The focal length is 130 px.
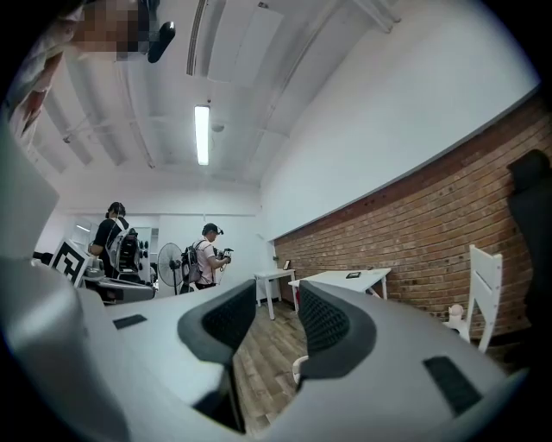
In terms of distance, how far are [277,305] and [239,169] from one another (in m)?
3.230

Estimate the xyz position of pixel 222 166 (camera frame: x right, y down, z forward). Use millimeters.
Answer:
(-1349, -1237, 2836)

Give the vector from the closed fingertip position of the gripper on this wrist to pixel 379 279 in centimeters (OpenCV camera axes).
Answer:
(71.7, 38.1, 62.2)

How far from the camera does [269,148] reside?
7.839 feet

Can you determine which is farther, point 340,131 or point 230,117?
point 230,117

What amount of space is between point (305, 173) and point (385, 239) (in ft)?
4.140

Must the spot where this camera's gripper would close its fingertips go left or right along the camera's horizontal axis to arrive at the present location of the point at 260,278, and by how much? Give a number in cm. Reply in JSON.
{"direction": "left", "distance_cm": 32.5}

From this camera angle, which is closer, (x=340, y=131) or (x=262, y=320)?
(x=340, y=131)

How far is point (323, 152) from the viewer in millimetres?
1410

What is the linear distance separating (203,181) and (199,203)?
0.575 meters

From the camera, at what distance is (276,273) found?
213.1cm

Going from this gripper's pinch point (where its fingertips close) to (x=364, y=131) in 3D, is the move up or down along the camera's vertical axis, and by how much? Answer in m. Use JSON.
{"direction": "up", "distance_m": 0.832}

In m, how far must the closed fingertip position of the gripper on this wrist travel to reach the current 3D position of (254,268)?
2.935

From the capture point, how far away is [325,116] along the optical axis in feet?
4.283

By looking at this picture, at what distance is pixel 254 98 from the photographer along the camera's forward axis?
1513 mm

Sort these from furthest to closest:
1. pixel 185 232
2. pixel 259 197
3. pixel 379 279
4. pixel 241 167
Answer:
pixel 259 197 → pixel 241 167 → pixel 185 232 → pixel 379 279

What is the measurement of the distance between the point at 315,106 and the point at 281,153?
3.459ft

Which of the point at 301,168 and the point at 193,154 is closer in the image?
the point at 301,168

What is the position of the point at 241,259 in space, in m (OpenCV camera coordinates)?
(-0.825, 0.916, 2.720)

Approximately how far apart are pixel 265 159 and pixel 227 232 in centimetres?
183.3

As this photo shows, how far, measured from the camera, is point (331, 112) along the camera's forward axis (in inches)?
47.72

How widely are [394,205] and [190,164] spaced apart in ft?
12.527

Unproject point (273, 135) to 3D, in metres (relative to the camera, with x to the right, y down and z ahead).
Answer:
(-0.084, -1.489, 2.098)

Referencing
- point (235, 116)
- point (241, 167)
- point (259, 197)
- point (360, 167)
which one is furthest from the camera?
point (259, 197)

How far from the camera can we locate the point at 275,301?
2594mm

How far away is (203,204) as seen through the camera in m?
2.736

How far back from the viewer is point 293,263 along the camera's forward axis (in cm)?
225.9
